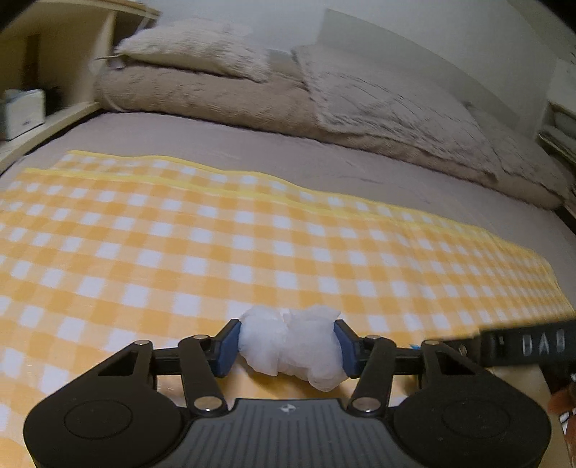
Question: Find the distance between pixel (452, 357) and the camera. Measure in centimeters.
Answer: 8.0 centimeters

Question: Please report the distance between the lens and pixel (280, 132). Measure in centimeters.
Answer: 54.9 centimeters

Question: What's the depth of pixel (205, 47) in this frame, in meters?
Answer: 0.441 meters

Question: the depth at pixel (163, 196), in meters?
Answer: 0.264 meters

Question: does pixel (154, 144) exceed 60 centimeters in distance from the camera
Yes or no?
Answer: No

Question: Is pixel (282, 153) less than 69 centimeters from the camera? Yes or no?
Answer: Yes

